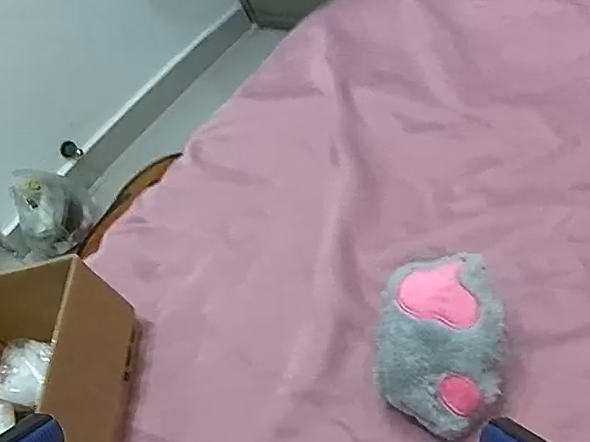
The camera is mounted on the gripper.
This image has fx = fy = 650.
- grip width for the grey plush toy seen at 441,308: 6.5 cm
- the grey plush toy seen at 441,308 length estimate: 9.7 cm
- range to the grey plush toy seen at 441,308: 32.7 cm
